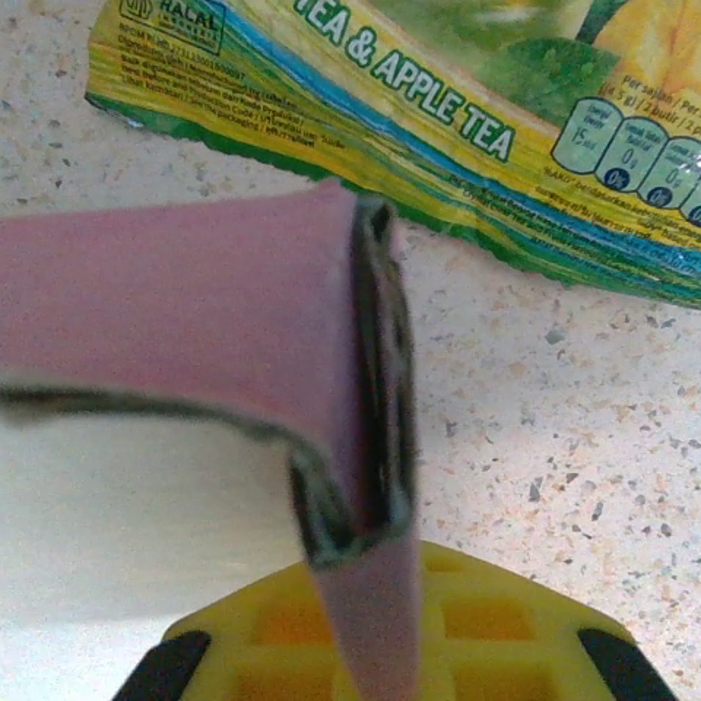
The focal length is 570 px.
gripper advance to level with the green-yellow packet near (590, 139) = 1.5 in.
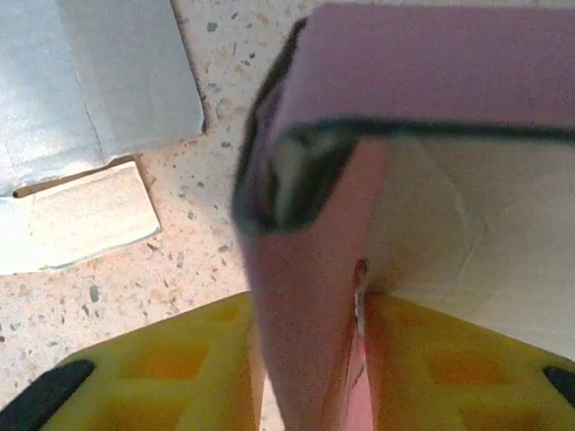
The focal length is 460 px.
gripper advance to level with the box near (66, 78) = 1.9 in.
